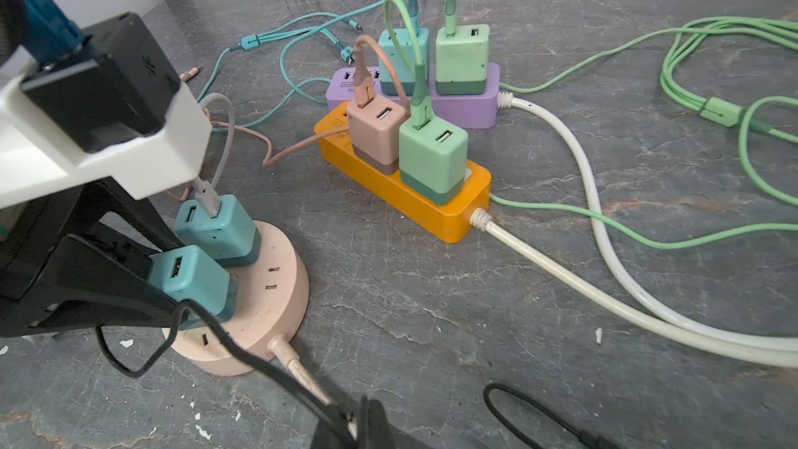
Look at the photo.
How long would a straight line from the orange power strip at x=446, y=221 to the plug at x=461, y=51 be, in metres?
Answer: 0.13 metres
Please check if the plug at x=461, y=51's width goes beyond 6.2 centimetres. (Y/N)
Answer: N
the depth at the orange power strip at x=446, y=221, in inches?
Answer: 10 inches
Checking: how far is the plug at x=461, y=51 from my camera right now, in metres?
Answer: 0.28 metres
